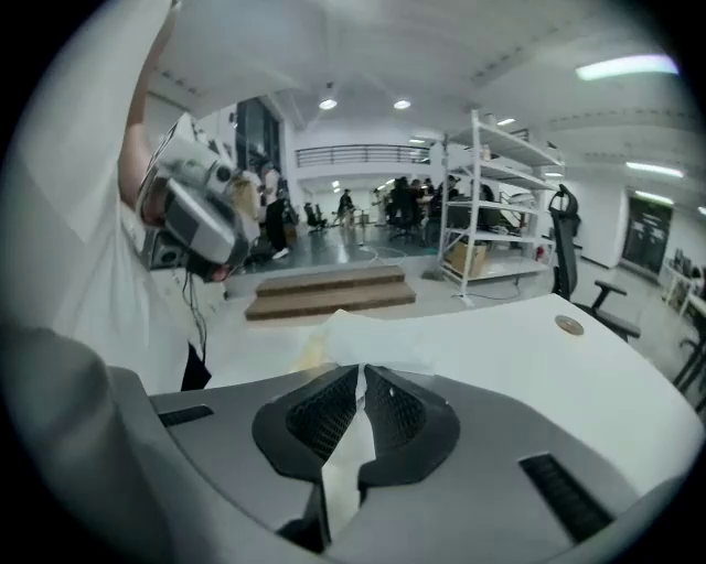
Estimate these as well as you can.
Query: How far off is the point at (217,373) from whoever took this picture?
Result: 14.6 cm or so.
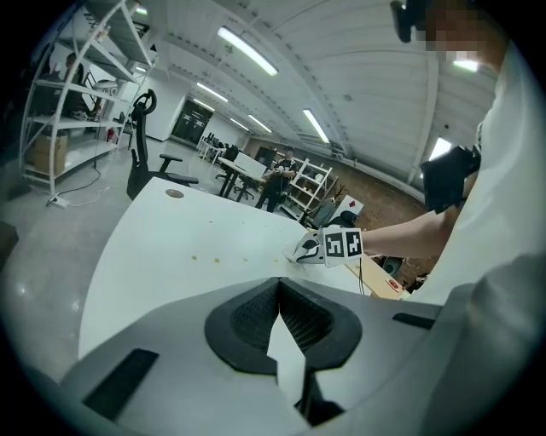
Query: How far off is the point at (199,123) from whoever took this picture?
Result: 466.3 cm or so.
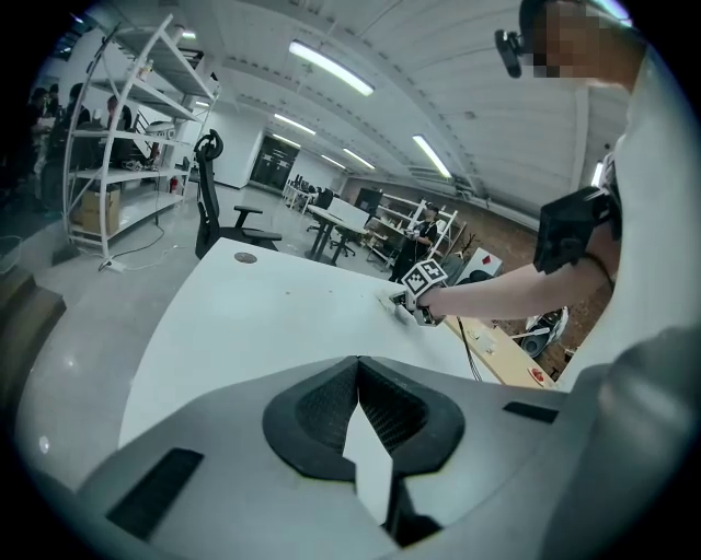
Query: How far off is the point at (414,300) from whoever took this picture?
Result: 39.6 cm or so.
